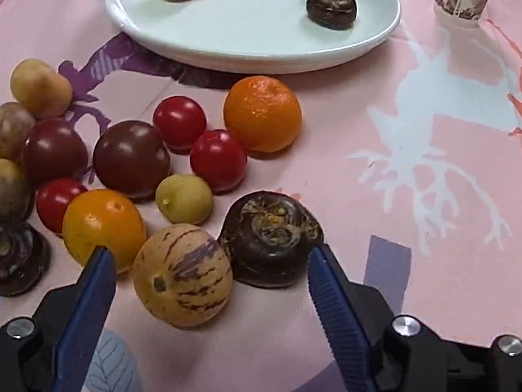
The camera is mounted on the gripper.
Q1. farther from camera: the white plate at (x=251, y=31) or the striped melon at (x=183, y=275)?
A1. the white plate

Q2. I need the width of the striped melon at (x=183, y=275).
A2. 4.0 centimeters

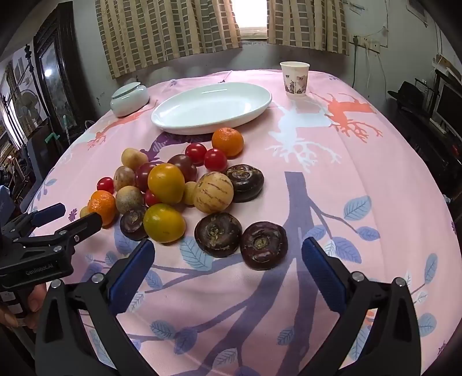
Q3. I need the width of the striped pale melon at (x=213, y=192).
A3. 3.8 centimeters

